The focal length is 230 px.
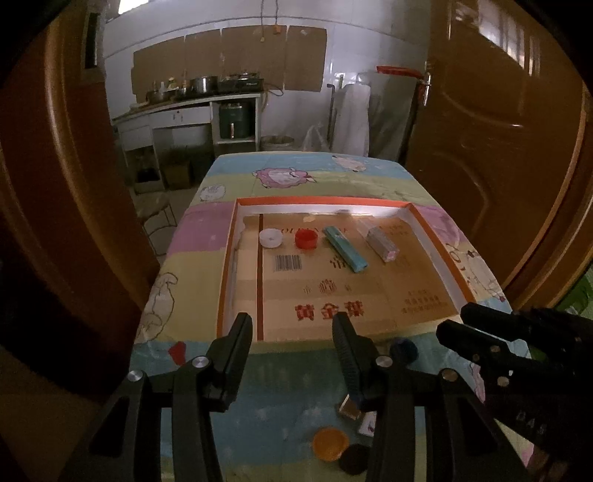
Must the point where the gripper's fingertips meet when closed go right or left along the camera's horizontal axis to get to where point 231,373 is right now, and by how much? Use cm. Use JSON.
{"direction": "left", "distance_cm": 2.3}

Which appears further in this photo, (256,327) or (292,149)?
(292,149)

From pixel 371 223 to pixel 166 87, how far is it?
2.193 m

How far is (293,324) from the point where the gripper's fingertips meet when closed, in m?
0.103

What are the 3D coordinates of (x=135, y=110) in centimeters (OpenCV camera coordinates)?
(-123.4, -116.1, 116.6)

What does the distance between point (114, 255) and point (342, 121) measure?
4.859 feet

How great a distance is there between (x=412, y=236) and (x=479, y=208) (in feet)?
1.598

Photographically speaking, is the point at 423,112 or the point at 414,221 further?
the point at 423,112

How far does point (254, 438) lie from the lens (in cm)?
14.6

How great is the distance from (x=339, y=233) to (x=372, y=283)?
0.275 feet

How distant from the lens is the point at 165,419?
14.4 cm

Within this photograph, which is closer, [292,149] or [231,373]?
[231,373]

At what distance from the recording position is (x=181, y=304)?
0.232 m

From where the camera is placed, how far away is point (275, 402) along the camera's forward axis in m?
0.172

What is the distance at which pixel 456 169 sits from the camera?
2.135ft

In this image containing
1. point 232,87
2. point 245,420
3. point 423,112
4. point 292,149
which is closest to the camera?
point 245,420

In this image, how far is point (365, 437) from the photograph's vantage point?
14.8 cm

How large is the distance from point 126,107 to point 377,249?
8.340 ft

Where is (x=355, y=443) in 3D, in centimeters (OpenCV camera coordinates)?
(5.1, 15.1, 13.6)

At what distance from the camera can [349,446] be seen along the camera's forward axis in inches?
5.29

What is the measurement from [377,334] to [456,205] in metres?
0.770

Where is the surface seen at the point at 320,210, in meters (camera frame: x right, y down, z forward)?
(0.043, -0.078, 0.360)

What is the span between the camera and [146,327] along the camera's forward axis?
0.206m

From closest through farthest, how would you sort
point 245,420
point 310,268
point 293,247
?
1. point 245,420
2. point 310,268
3. point 293,247

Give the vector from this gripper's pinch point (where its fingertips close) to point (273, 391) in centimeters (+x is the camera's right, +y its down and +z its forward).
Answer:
(-1.8, 8.4, 4.8)

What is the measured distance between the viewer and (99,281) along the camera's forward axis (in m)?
0.159

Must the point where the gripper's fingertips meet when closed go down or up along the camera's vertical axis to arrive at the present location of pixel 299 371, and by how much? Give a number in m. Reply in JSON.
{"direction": "down", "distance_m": 0.070}
